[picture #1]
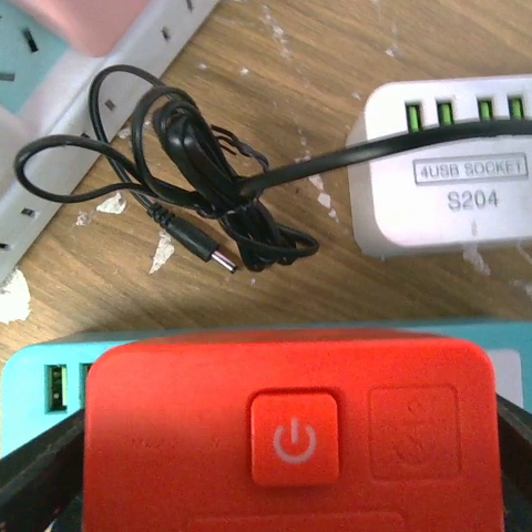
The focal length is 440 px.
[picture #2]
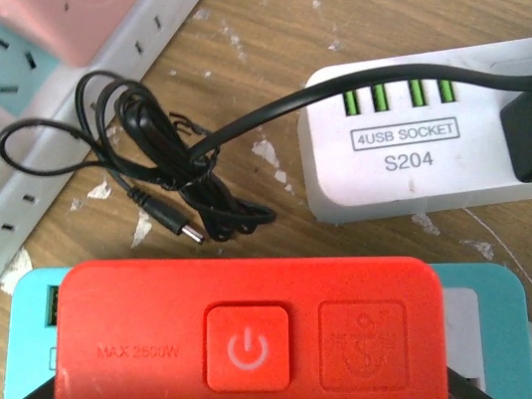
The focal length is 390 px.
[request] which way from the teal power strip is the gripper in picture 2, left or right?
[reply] Left
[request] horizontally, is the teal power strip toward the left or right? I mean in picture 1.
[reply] Left
